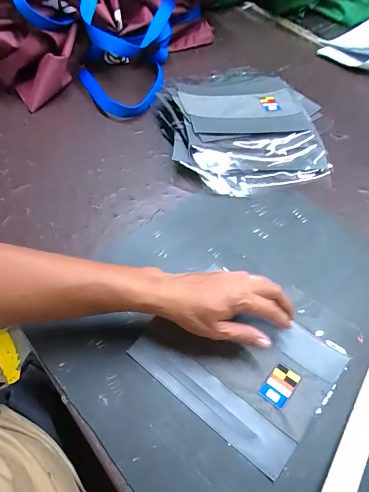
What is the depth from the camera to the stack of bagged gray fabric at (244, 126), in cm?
61.2
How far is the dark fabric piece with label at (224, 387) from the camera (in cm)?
40.7
